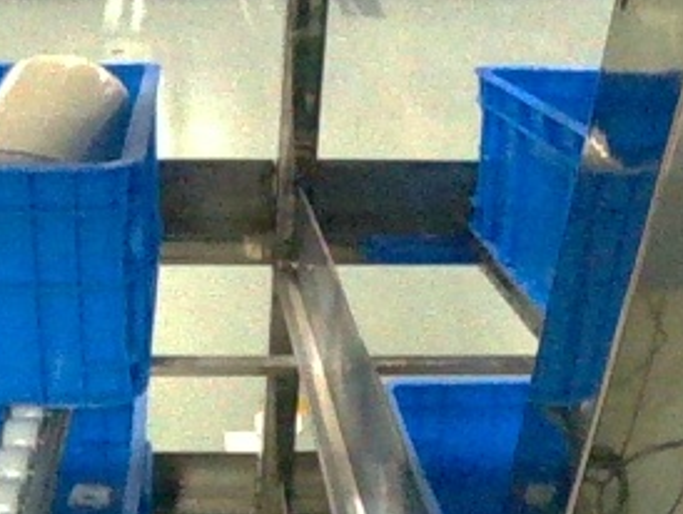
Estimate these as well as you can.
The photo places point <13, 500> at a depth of 56cm.
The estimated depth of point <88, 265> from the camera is 61cm.
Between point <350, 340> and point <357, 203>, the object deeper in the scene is point <357, 203>.
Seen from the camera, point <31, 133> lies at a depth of 84cm.
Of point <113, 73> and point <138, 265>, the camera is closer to point <138, 265>.
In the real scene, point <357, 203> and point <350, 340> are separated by 41cm, point to point.
